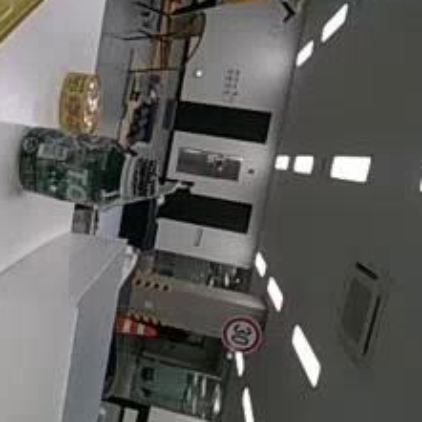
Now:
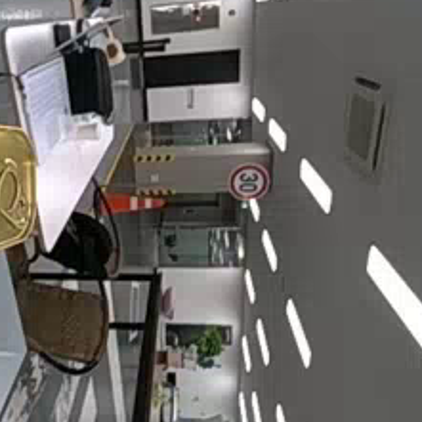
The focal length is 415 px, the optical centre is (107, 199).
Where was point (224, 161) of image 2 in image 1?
[218, 305]
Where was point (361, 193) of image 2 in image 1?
[349, 375]
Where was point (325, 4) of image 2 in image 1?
[336, 191]
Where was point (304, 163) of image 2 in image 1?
[297, 329]
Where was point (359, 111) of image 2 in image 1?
[356, 295]
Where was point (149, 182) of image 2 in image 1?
[142, 307]
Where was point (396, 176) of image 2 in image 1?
[384, 367]
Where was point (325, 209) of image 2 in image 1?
[312, 382]
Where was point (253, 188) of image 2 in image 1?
[244, 341]
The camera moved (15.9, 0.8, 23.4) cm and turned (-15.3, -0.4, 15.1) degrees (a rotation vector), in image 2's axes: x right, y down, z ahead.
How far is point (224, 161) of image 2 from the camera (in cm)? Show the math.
Same point in image 1: (218, 305)
Lens distortion: small
Corrected for the turn = (218, 305) rotated by (15.3, 0.4, -15.1) degrees = (228, 161)
Shift in x = 228 - 224 = 4 px, too small to triangulate
Depth ≈ 740.2 cm
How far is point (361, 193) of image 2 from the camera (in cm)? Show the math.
Same point in image 1: (349, 375)
Lens distortion: small
Corrected for the turn = (349, 375) rotated by (15.3, 0.4, -15.1) degrees = (362, 192)
Shift in x = 362 - 361 = 1 px, too small to triangulate
Depth ≈ 375.5 cm
